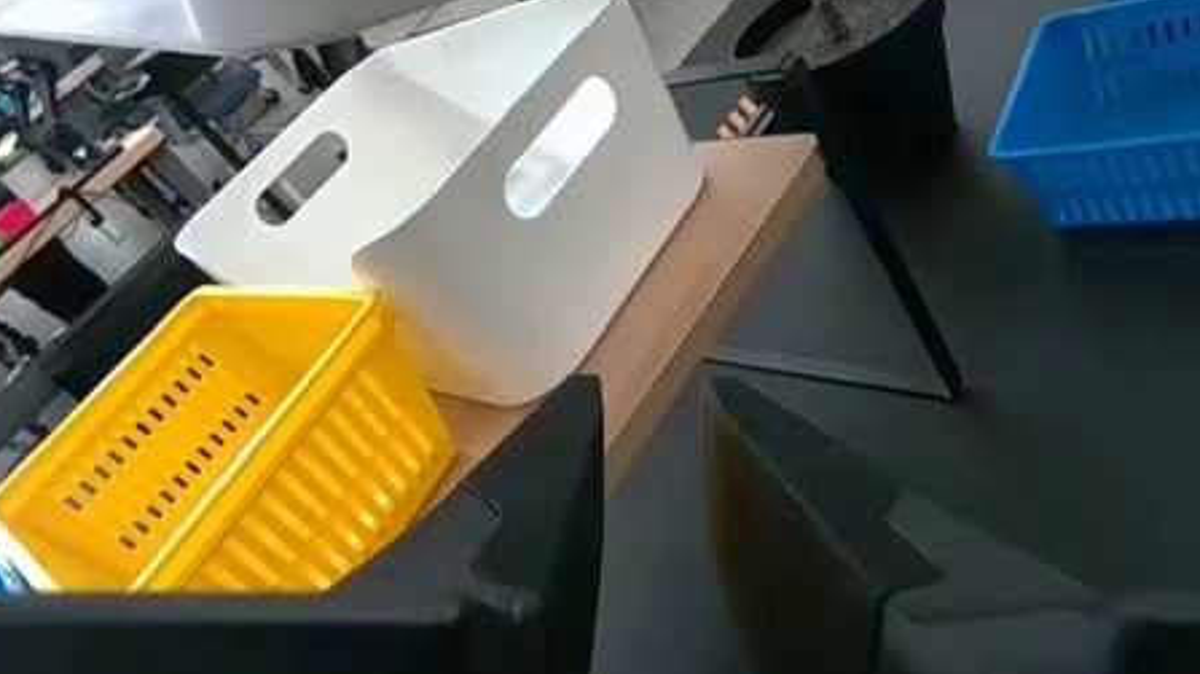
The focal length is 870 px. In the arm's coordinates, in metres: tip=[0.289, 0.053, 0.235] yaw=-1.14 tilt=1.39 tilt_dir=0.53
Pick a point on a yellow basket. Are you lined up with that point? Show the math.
Yellow basket: at (248, 457)
Going straight down, the gripper lands: below the picture
Gap right in the picture ≈ -0.127 m
Gap up in the picture ≈ 0.084 m
Picture right, in the arm's axes = (cos(yaw), sin(yaw)) = (cos(-1.14), sin(-1.14)) = (0.418, -0.909)
Picture up, in the arm's axes = (-sin(yaw), cos(yaw)) = (0.909, 0.418)
Move = gap right * picture right + gap up * picture up = -0.127 * (0.418, -0.909) + 0.084 * (0.909, 0.418) = (0.023, 0.151) m
Target = tip + move = (0.289, 0.053) + (0.023, 0.151) = (0.312, 0.204) m
Distance to move = sqrt(0.023^2 + 0.151^2) = 0.153 m
Lined up (within 0.02 m)? 0.153 >= 0.02, so no
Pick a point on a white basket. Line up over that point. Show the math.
White basket: at (540, 87)
Going straight down, the gripper lands: below the picture
Gap right in the picture ≈ -0.026 m
Gap up in the picture ≈ 0.159 m
Picture right, in the arm's axes = (cos(yaw), sin(yaw)) = (cos(-1.14), sin(-1.14)) = (0.418, -0.909)
Picture up, in the arm's axes = (-sin(yaw), cos(yaw)) = (0.909, 0.418)
Move = gap right * picture right + gap up * picture up = -0.026 * (0.418, -0.909) + 0.159 * (0.909, 0.418) = (0.134, 0.090) m
Target = tip + move = (0.289, 0.053) + (0.134, 0.090) = (0.423, 0.143) m
Distance to move = sqrt(0.134^2 + 0.090^2) = 0.161 m
Already lined up (within 0.02 m)? 0.161 >= 0.02, so no
